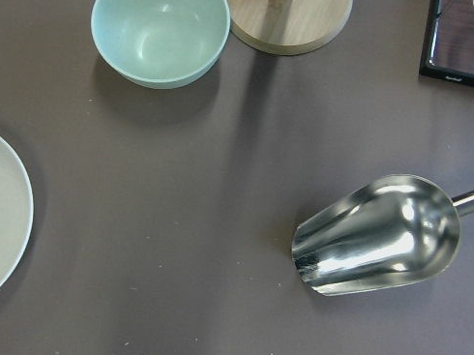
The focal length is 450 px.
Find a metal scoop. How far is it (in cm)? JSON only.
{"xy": [387, 235], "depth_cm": 40.8}
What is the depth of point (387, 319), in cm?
41.7
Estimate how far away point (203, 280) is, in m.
0.427
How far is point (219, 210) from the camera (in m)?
0.444
